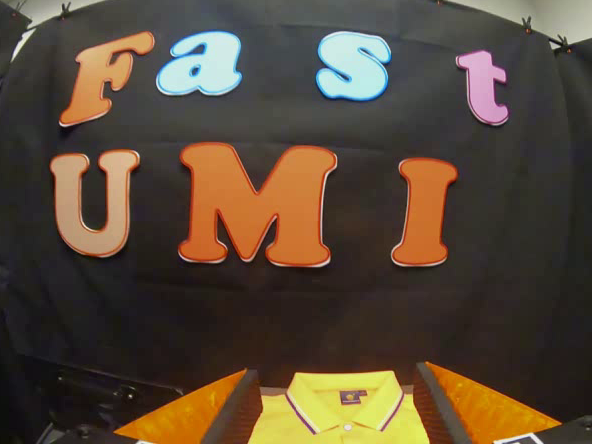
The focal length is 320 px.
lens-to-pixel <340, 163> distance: 75.4 centimeters
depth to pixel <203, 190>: 74.6 centimeters
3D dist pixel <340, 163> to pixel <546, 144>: 69.8 centimeters
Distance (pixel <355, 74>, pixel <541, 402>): 141.1 centimeters
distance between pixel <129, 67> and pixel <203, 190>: 50.1 centimeters
